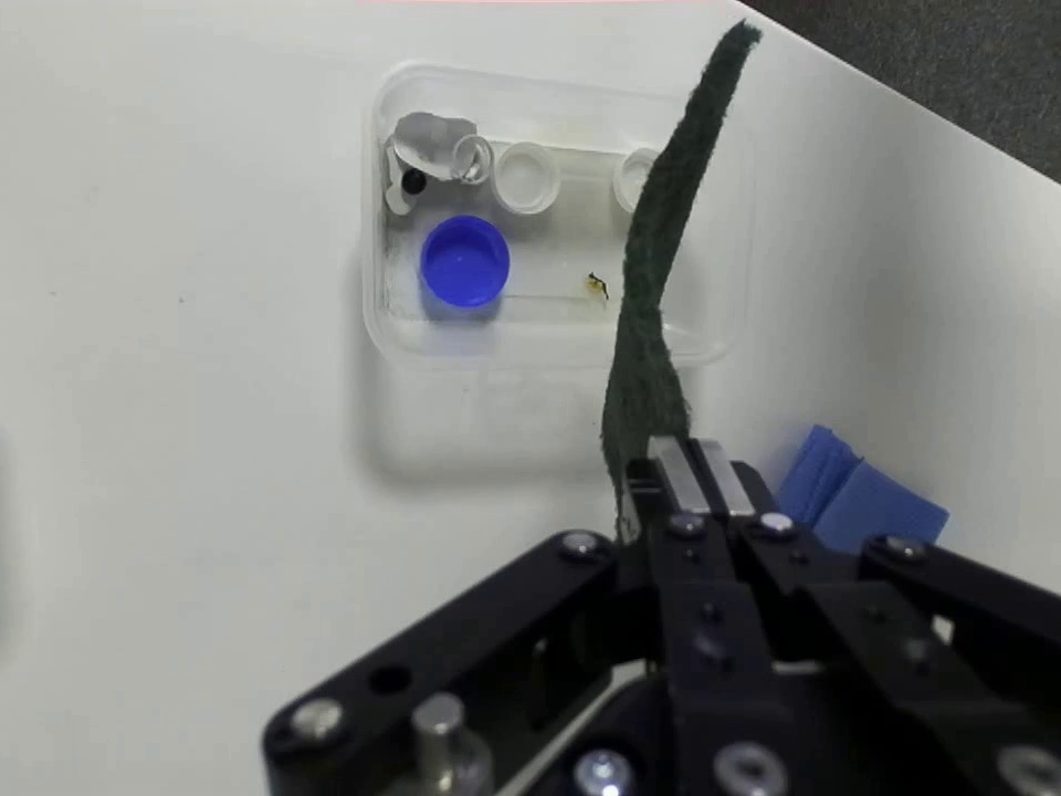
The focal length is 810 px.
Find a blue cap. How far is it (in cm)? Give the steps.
Position in the image: (463, 250)
Edge pixels: (465, 216), (465, 307)
Size in pixels = 307 - 216 = 91 px
Actual size ~ 4.0 cm
Depth = focal length * actual size / size in pixels = 810 * 4.0 / 91 = 35.6 cm
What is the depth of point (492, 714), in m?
0.098
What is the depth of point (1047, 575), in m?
0.554
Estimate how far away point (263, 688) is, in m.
0.357
